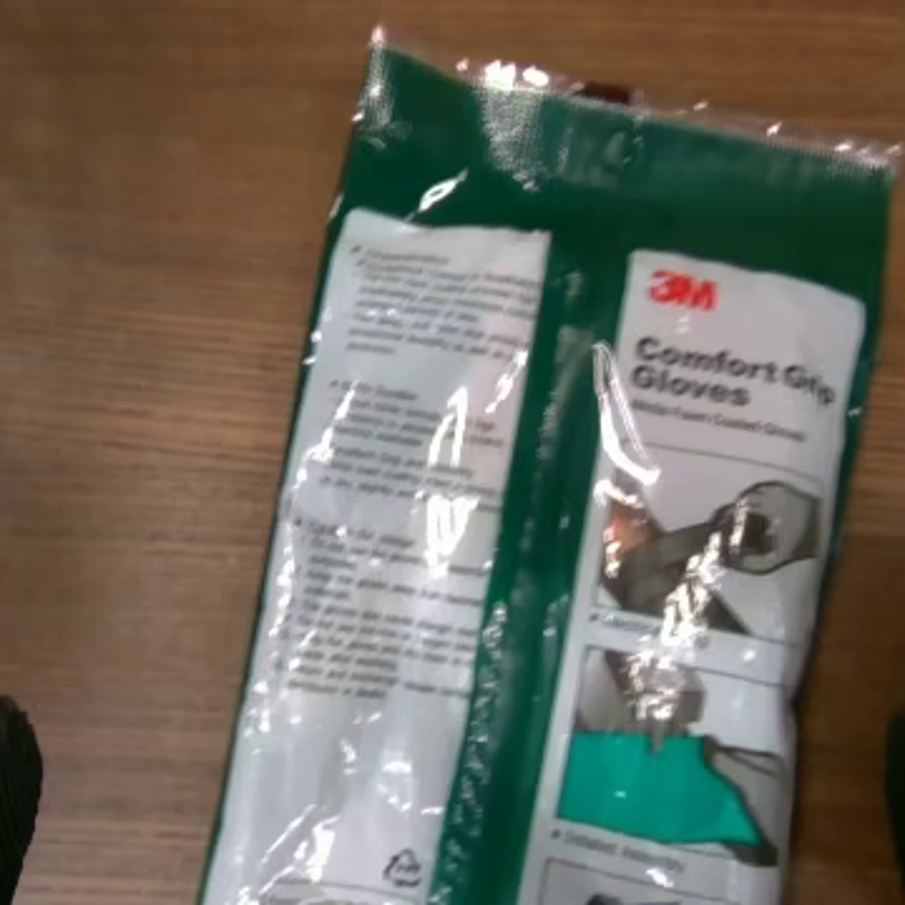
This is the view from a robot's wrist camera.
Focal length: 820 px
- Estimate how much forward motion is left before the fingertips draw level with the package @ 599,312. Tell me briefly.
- About 11.7 centimeters, forward only.
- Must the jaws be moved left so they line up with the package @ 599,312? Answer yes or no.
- No
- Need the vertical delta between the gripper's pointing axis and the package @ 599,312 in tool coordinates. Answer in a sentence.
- The package @ 599,312 is 1.7 centimeters up.
